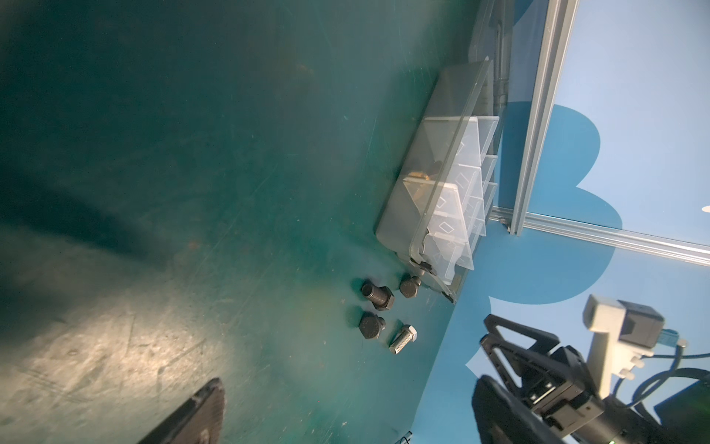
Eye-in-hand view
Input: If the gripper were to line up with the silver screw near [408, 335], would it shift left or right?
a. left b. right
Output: b
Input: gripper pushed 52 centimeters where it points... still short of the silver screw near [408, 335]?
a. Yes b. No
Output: b
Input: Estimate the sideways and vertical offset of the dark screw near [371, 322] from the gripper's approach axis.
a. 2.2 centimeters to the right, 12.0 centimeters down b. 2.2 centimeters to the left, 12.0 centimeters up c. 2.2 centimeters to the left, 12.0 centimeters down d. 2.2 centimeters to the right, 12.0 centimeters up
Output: a
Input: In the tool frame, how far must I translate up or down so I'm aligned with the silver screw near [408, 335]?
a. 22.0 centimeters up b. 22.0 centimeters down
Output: b
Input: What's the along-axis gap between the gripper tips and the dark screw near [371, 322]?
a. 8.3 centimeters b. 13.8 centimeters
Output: b
